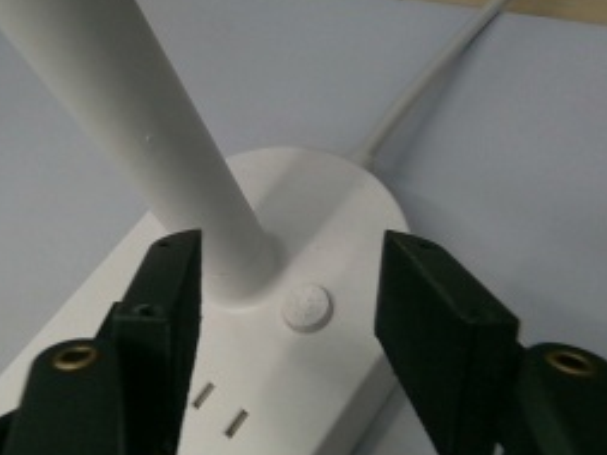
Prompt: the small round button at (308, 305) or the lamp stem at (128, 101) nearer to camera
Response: lamp stem

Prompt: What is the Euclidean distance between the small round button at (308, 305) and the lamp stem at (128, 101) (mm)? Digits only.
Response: 76

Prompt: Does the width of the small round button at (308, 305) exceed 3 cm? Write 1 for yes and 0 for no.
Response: 0

